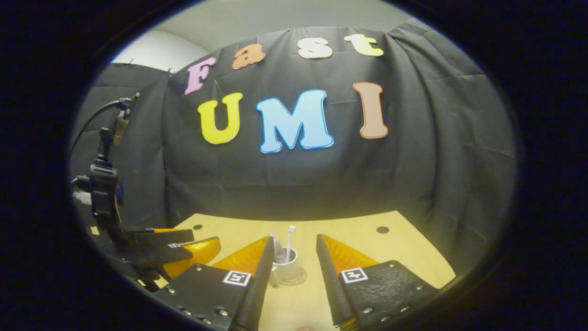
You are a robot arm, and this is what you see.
Operator: Which lies at the greater depth: point (257, 73) or the desktop at pixel (367, 249)?
Robot: point (257, 73)
Operator: Which lies at the greater depth: point (321, 163) or the coaster at pixel (293, 281)?
Robot: point (321, 163)
Operator: Which lies at the greater depth: point (248, 263) or point (263, 96)?
Robot: point (263, 96)
Operator: Which lies at the greater depth: point (366, 128) or point (254, 131)?
Robot: point (254, 131)
Operator: depth of point (282, 127)
Robot: 27.2 inches
Operator: What's the straight distance from the coaster at pixel (293, 281) over to the desktop at pixel (367, 249)?
Robot: 10.3 inches
